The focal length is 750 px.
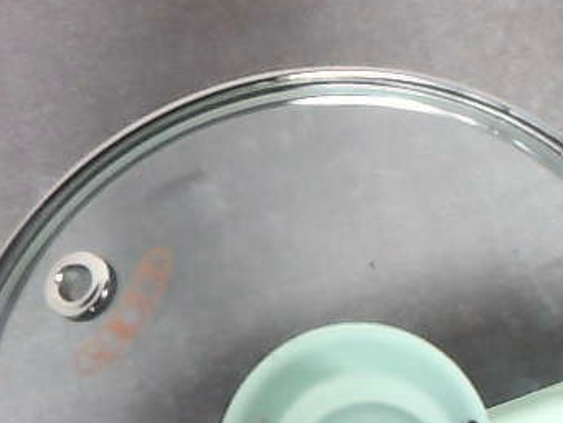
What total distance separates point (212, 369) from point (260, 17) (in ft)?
0.623

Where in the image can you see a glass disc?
(322, 256)

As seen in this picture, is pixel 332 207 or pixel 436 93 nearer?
pixel 436 93

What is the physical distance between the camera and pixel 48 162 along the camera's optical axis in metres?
0.394

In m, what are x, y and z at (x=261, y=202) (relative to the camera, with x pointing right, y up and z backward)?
(-0.010, 0.004, -0.385)

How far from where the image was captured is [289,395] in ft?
0.392

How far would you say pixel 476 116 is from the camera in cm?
16.9

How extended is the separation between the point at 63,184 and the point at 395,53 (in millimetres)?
285

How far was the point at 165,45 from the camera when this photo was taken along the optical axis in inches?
16.25

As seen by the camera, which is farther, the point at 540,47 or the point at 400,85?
the point at 540,47

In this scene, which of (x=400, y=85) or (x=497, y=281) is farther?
(x=497, y=281)

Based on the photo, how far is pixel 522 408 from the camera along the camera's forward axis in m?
0.281

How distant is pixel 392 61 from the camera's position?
0.412m

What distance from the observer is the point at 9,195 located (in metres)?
0.389

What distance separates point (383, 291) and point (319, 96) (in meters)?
0.224

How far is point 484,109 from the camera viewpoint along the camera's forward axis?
16.9 centimetres

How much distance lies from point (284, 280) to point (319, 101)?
21.7 centimetres

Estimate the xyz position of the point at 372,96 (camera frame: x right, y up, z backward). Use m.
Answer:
(0.020, 0.025, -0.167)
